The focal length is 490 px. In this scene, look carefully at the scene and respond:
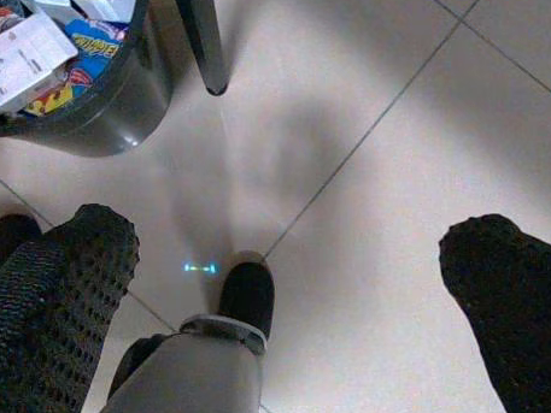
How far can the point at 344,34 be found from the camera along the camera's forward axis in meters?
0.63

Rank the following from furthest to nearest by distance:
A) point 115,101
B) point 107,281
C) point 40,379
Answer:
point 115,101 → point 107,281 → point 40,379

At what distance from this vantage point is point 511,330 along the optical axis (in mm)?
83

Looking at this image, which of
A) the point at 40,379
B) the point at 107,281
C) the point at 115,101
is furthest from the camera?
the point at 115,101

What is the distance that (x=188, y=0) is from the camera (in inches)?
17.01

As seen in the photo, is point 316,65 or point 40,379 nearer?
point 40,379

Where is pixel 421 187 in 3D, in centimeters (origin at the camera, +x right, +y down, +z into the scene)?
(18.5, -2.5, 62.5)

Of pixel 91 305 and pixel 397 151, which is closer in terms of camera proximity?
pixel 91 305

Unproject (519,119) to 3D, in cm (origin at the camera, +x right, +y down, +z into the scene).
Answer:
(31.2, -11.2, 63.1)

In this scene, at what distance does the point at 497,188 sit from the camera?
62.7cm

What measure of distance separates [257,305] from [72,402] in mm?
502

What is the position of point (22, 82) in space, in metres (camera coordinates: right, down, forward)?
(-0.250, -0.122, 0.467)

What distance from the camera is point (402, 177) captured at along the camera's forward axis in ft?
2.05

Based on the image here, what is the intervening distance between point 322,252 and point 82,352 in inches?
21.65

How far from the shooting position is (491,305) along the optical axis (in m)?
0.09

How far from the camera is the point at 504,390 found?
0.09m

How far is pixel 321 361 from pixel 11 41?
0.50 meters

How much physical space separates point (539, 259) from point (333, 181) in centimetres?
54.8

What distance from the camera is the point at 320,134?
0.63 metres

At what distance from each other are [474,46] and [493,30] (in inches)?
1.29

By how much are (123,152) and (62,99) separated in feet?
0.46

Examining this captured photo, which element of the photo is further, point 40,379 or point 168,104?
point 168,104

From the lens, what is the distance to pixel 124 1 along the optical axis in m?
0.48
